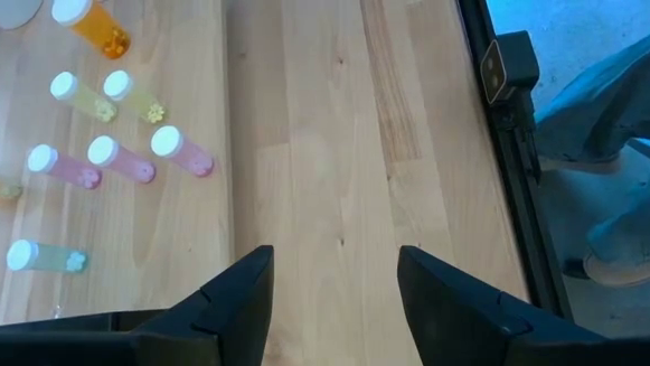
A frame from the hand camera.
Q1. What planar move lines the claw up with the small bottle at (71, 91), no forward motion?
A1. You'd go 234 mm left and 40 mm up.

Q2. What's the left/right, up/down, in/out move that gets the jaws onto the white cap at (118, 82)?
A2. The white cap at (118, 82) is 180 mm left, 48 mm up and 251 mm forward.

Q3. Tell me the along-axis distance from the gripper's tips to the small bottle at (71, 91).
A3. Approximately 265 mm.

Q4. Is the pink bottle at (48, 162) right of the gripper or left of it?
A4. Pretty sure it's left.

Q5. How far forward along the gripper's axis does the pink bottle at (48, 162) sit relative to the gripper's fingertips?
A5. 223 mm in the pointing direction.

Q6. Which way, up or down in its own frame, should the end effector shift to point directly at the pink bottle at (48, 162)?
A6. In the gripper frame, pointing straight at the pink bottle at (48, 162) requires the gripper to move down.

